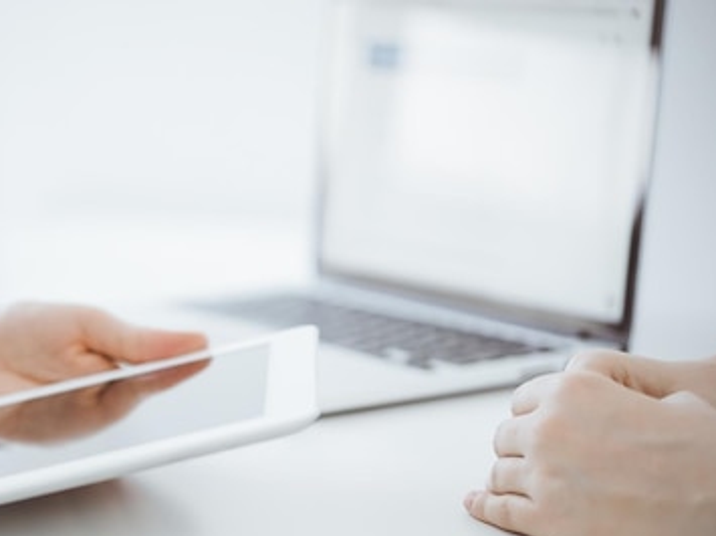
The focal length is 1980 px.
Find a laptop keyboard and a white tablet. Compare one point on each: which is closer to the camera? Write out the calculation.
Laptop keyboard: pixel (380, 333), depth ≈ 103.6 cm
White tablet: pixel (35, 442), depth ≈ 78.1 cm
Comparison: 78.1 < 103.6
Closer to the camera: white tablet
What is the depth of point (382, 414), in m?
0.91
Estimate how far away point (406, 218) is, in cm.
114.4
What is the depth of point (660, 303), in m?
1.01
